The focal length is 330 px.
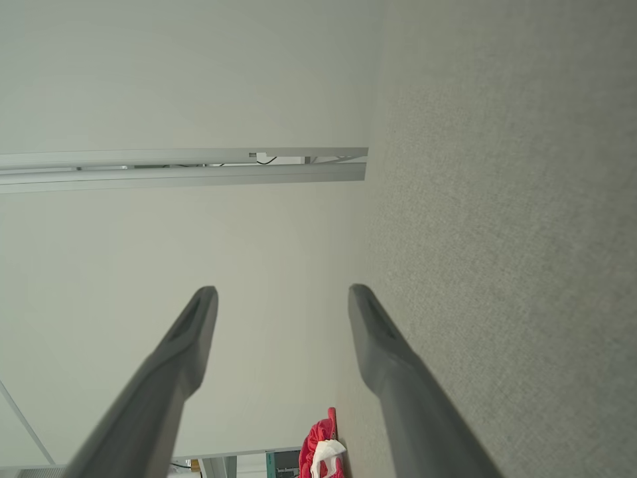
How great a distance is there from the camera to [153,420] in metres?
0.064

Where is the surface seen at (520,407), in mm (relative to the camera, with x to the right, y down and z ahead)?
(86, 72, 149)

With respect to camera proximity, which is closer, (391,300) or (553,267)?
(553,267)

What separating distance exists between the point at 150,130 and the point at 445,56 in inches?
21.73

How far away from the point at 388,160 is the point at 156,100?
47.7 cm

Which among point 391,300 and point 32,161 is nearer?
point 391,300

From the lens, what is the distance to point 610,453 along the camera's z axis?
0.361 feet

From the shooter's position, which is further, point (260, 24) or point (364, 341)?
point (260, 24)

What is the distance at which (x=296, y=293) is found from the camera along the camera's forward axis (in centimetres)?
80.5

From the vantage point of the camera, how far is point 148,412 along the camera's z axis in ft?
0.210

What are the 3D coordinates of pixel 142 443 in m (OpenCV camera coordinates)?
(-0.034, 0.040, 0.059)

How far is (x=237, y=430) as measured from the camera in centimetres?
100.6

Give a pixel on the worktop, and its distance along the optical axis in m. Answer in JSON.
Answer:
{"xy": [517, 233], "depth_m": 0.151}

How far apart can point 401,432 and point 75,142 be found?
2.376 feet

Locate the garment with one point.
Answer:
(320, 444)

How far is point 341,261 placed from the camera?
0.782m

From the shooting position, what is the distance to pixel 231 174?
64.9 cm

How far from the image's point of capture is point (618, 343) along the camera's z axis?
10.9cm

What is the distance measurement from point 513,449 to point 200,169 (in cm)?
62.5
